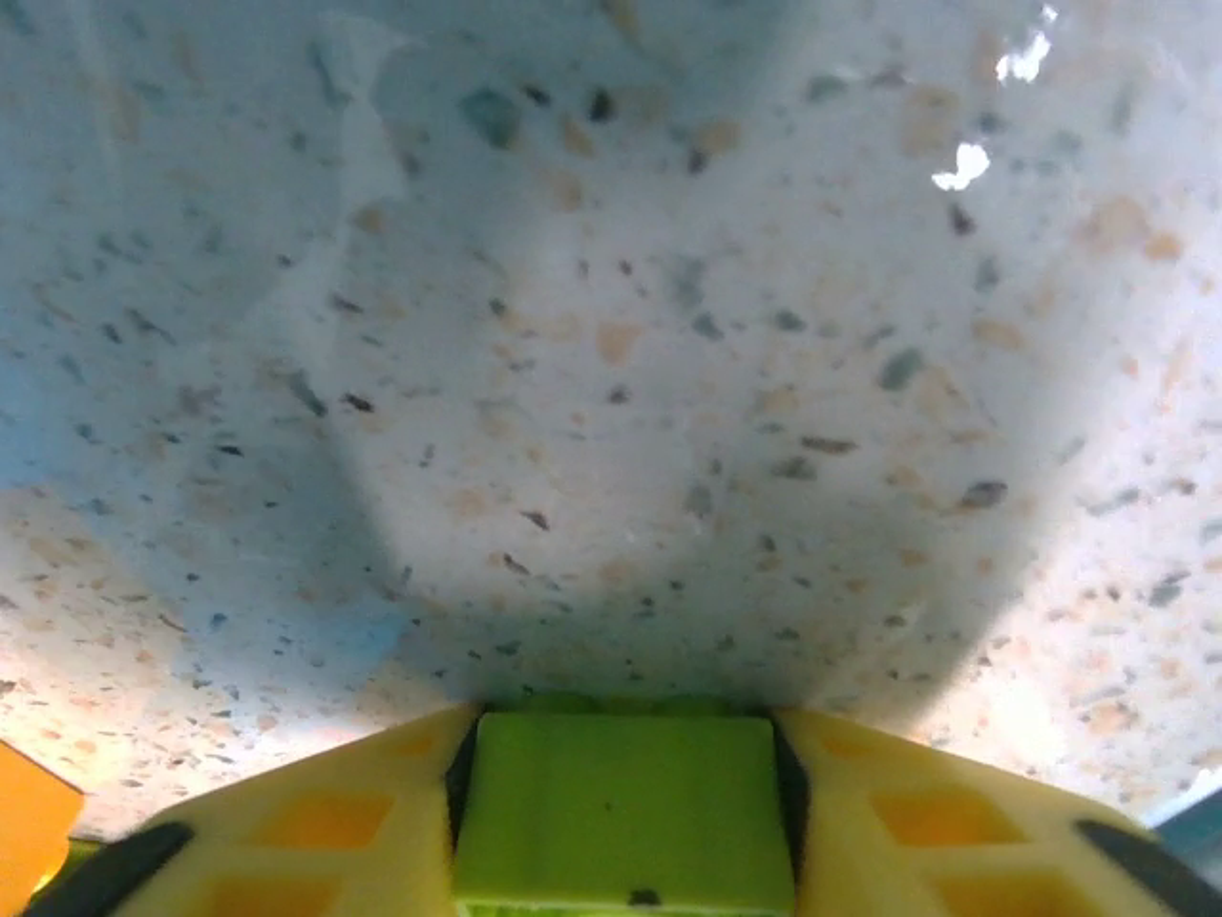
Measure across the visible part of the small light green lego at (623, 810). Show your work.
True span ≈ 3.2 cm
Opposite edges: (466, 810), (779, 810)
Span in the image = 779 - 466 = 313 px
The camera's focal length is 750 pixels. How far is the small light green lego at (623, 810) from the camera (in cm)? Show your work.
Depth = focal length * true span / span in the image = 750 * 3.2 / 313 = 7.7 cm
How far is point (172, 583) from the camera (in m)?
0.077
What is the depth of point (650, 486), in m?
0.064
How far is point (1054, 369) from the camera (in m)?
0.054
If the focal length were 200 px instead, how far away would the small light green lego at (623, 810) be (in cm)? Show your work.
Depth = focal length * true span / span in the image = 200 * 3.2 / 313 = 2.0 cm
